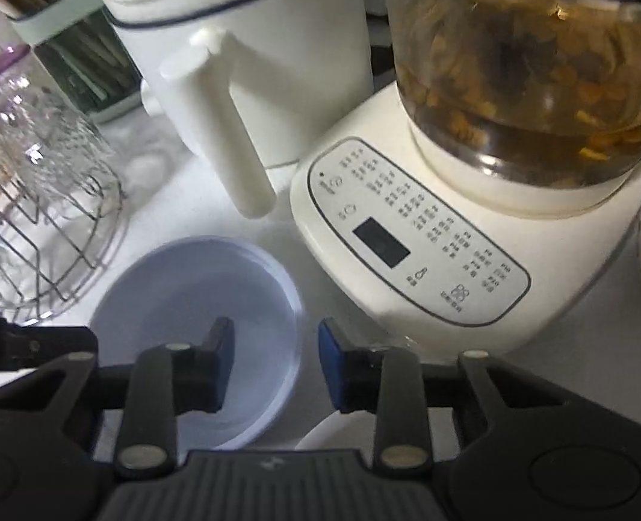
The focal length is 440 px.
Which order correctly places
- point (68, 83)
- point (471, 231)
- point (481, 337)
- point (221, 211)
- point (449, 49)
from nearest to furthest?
point (449, 49)
point (481, 337)
point (471, 231)
point (221, 211)
point (68, 83)

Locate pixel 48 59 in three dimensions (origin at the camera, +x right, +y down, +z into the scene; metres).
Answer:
(-0.243, -0.179, 0.318)

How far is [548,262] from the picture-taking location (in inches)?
7.75

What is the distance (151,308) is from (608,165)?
0.743 feet

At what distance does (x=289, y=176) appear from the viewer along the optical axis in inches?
11.90

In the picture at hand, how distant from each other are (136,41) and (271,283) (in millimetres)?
168

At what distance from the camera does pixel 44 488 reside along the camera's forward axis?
44 millimetres

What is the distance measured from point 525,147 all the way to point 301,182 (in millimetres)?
127

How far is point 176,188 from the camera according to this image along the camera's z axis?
321 millimetres

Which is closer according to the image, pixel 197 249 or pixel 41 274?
pixel 197 249

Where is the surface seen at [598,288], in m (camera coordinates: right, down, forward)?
(0.157, 0.019, 0.217)

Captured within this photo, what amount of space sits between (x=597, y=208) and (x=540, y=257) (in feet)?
0.148

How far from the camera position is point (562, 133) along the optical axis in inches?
6.49

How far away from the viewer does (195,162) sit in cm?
33.2

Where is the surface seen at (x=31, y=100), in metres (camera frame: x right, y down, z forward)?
(-0.187, -0.102, 0.233)

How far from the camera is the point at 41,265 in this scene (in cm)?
27.8

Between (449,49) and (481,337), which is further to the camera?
(481,337)

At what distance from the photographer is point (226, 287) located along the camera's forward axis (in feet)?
0.660

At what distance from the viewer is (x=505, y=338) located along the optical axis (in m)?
0.186

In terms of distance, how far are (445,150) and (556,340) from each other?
115 millimetres

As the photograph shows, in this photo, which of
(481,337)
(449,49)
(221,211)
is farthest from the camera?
(221,211)

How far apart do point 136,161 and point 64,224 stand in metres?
0.090

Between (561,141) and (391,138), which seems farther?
(391,138)
